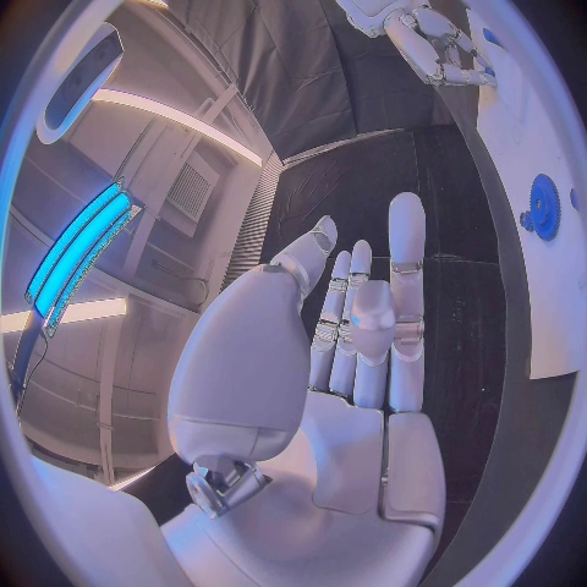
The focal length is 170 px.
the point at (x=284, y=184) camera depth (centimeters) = 119
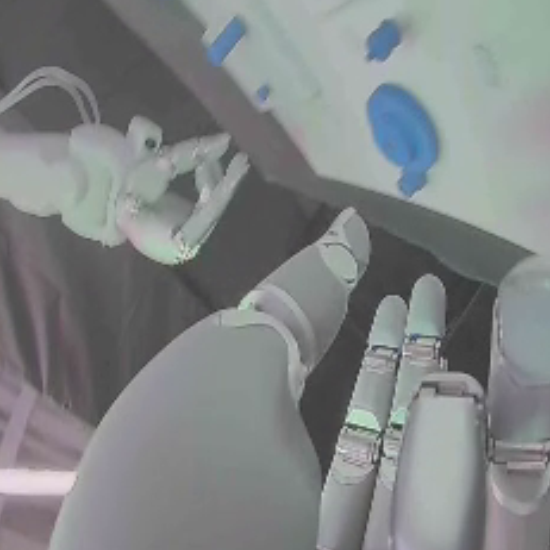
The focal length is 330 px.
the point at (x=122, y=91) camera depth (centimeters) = 123
